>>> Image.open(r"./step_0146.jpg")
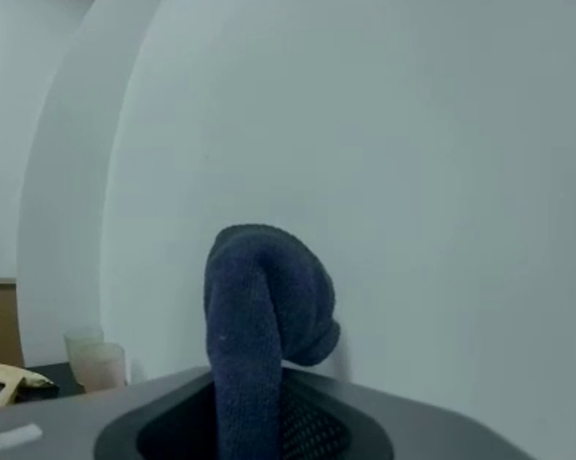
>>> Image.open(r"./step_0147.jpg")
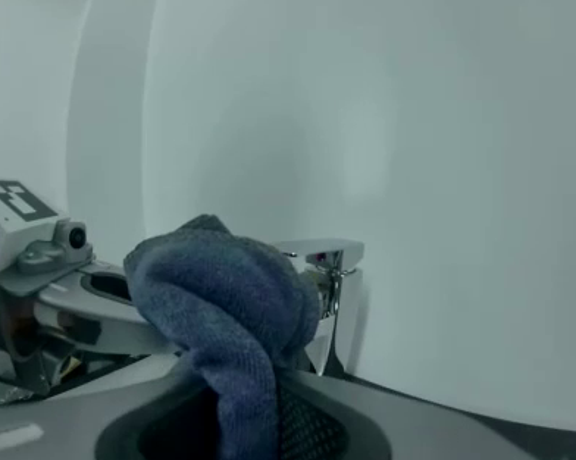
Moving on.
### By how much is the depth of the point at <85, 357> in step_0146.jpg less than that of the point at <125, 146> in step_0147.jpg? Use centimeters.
25.9 centimetres

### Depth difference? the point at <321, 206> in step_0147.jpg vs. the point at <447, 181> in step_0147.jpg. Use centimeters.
around 7.3 centimetres

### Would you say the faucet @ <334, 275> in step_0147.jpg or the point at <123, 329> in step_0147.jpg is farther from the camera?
the faucet @ <334, 275> in step_0147.jpg

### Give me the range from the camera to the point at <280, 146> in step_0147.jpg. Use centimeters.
around 30.7 centimetres

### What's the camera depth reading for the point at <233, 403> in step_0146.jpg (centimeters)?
around 7.4 centimetres

